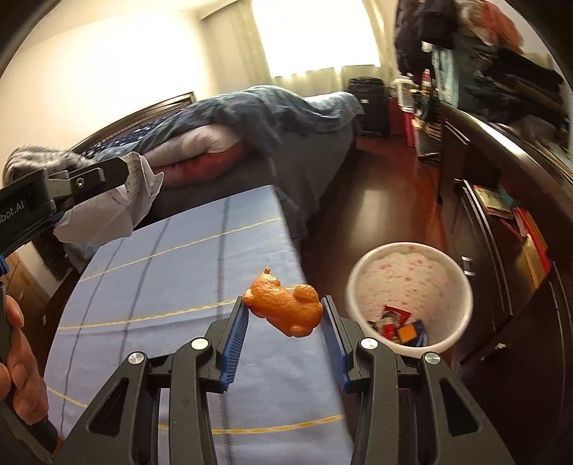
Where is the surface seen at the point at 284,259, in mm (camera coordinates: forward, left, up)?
(304, -3, -19)

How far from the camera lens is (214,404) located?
0.168 metres

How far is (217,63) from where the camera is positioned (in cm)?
246.9

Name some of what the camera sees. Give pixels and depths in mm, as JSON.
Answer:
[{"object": "white speckled round bin", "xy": [408, 286], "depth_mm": 432}]

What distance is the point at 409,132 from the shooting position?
1792mm

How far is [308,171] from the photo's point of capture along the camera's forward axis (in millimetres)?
910

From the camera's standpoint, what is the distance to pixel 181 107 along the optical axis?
223.9 cm

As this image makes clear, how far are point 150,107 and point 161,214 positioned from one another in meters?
2.109

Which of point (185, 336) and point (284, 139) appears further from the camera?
point (284, 139)

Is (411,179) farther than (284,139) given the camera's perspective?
Yes

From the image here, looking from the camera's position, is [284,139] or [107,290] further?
[284,139]

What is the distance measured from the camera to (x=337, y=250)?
1.025 m

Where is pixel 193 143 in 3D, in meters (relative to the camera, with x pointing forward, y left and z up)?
(0.535, 0.250, 0.288)

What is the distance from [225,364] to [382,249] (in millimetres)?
377

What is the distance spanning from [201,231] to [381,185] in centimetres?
135.8

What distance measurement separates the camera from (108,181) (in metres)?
0.094

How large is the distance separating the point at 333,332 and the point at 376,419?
4.7 centimetres

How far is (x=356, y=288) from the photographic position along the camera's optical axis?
14.08 inches
